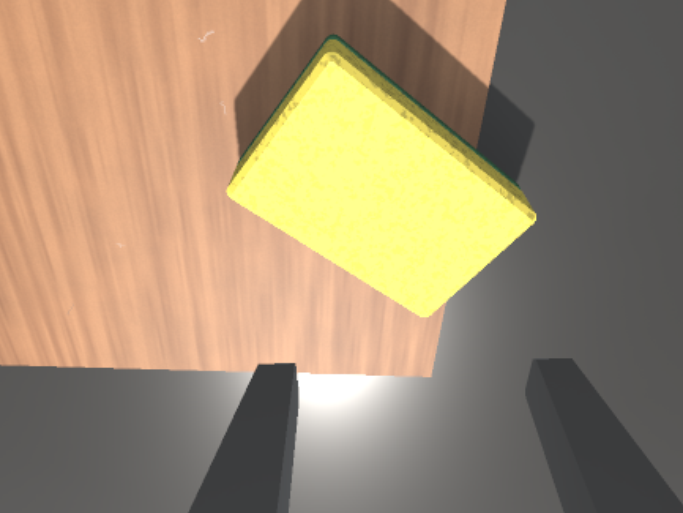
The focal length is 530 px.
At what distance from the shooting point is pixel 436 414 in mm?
264

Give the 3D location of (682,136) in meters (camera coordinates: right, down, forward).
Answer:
(0.120, -0.042, 0.180)

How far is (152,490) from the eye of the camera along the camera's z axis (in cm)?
30.1

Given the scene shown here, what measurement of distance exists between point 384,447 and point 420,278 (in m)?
0.135

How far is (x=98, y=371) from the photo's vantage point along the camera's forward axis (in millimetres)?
248

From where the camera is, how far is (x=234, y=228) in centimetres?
20.1

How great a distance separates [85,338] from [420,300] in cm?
14.8

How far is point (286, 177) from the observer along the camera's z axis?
16.1 centimetres

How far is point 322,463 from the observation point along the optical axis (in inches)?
11.31

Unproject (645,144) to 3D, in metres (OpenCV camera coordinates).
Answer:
(0.108, -0.040, 0.182)

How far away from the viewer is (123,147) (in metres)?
0.183

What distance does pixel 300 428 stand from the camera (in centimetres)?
27.1
